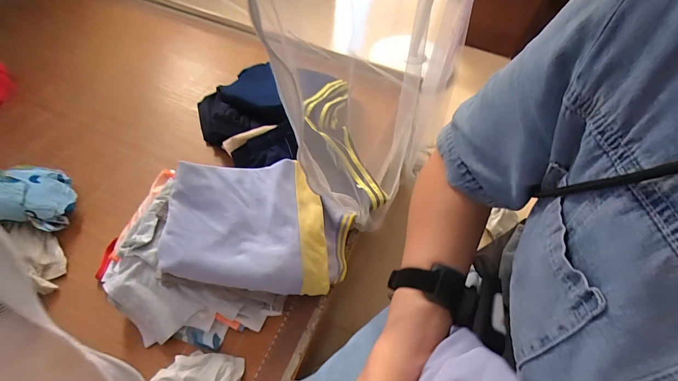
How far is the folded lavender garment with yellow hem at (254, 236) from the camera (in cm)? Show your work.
Edge pixels: (159, 240), (326, 240)
Actual size ≈ 28.7 cm
Apparent size = 326 - 159 = 167 px
Focal length ≈ 320 px
Depth = focal length · actual size / apparent size = 320 · 28.7 / 167 = 55.0 cm
